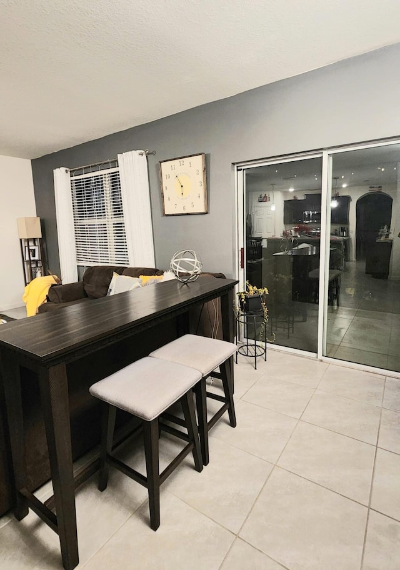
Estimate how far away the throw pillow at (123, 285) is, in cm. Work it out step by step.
Endpoints: (109, 284), (140, 284)
Real span: about 37.0 cm
Span in the image = 140 - 109 = 31 px
Focal length: about 310 px
Distance from the camera = focal length * real span / span in the image = 310 * 37.0 / 31 = 370.0 cm
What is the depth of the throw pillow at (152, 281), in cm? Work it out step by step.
Endpoints: (139, 279), (162, 278)
Real span: about 26.5 cm
Span in the image = sqrt((162 - 139)^2 + (279 - 278)^2) = 23 px
Distance from the camera = focal length * real span / span in the image = 310 * 26.5 / 23 = 357.2 cm
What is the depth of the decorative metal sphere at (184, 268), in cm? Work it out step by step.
Endpoints: (186, 249), (186, 283)
Real span: about 26.7 cm
Span in the image = 283 - 249 = 34 px
Distance from the camera = focal length * real span / span in the image = 310 * 26.7 / 34 = 243.4 cm
